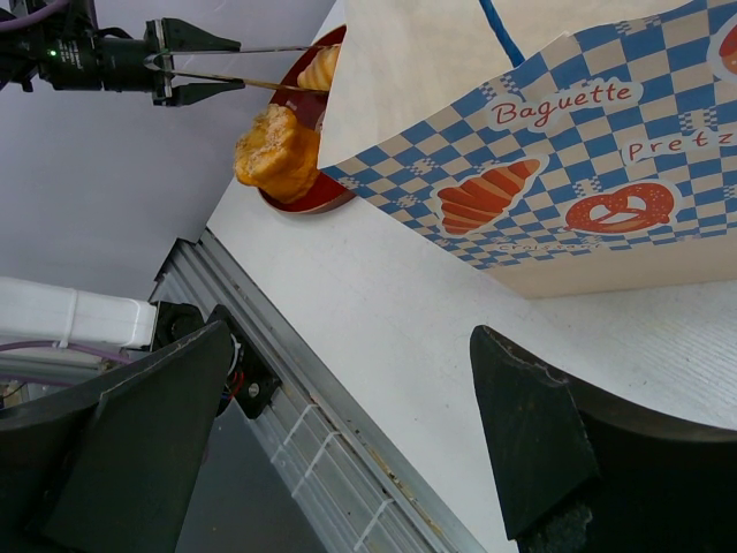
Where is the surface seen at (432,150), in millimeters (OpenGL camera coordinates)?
(28, 57, -195)

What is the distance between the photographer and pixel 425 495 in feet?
1.401

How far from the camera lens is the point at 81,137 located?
669 mm

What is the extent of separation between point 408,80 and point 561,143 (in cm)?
12.2

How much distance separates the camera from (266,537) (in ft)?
1.756

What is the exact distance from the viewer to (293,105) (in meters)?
0.735

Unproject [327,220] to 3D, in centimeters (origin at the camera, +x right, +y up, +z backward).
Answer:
(-5.6, 8.5, -61.5)

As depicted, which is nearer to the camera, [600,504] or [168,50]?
[600,504]

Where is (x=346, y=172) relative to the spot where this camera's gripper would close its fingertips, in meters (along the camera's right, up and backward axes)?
(-0.004, 0.068, -0.058)

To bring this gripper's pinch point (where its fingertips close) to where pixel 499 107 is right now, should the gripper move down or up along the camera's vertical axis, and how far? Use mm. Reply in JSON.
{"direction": "up", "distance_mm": 84}

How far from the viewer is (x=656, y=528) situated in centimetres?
5.9

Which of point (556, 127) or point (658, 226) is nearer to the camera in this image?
point (556, 127)

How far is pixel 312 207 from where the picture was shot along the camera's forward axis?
2.082 ft

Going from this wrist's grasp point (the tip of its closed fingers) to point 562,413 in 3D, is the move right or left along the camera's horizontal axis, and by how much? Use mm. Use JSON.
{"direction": "right", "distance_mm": 41}

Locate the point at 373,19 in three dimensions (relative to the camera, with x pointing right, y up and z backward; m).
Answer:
(0.003, 0.151, -0.256)

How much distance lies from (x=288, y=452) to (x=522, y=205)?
1.432 ft

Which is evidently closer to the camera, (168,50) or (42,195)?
(168,50)

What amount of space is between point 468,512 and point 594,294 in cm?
22.1

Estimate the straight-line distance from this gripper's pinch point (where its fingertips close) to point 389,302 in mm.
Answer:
366

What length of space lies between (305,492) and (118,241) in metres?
0.544

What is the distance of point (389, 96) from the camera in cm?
24.6

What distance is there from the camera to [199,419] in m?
0.122

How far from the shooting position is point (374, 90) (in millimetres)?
232

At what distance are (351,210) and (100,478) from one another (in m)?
0.529

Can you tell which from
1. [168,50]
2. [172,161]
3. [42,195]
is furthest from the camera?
[172,161]

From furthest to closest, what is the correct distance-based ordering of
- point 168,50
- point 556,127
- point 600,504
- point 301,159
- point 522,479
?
point 301,159 > point 168,50 > point 556,127 > point 522,479 > point 600,504

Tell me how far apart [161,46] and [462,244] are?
43.2 cm
